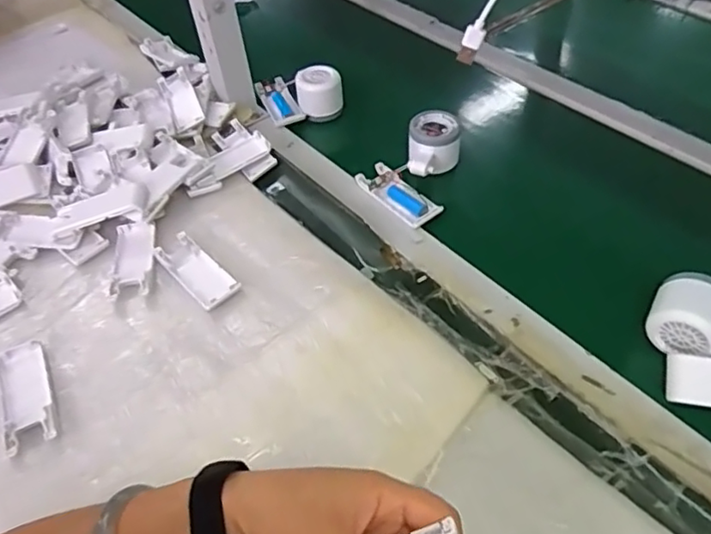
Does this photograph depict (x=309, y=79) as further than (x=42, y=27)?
No

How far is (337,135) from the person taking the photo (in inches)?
29.81

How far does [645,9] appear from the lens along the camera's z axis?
0.92 m

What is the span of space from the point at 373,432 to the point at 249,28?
2.499 feet

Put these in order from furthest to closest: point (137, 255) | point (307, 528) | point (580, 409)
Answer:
point (137, 255) → point (580, 409) → point (307, 528)

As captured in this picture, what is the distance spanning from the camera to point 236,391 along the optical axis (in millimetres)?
495

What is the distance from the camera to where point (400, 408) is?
47.9cm

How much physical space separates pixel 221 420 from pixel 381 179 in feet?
1.02

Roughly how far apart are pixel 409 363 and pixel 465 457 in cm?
8.9

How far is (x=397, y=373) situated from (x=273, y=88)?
18.27 inches

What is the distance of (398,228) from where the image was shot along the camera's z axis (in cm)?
61.4

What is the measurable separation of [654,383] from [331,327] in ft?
0.91

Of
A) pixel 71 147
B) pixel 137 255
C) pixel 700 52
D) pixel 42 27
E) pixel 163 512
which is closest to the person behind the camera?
pixel 163 512

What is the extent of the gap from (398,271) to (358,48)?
530 millimetres

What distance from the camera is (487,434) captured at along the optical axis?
46.0cm

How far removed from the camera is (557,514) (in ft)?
1.38

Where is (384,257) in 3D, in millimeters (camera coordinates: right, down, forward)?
(29, -10, 588)

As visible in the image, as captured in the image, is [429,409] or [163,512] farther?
[429,409]

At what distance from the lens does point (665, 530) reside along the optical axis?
41.3 cm

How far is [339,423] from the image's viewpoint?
1.557 feet

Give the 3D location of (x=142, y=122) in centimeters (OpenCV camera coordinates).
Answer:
(-25.9, -17.7, 71.4)

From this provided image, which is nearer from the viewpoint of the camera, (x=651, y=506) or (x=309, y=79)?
(x=651, y=506)

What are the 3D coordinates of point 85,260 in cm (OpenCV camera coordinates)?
(-27.6, -0.7, 60.8)
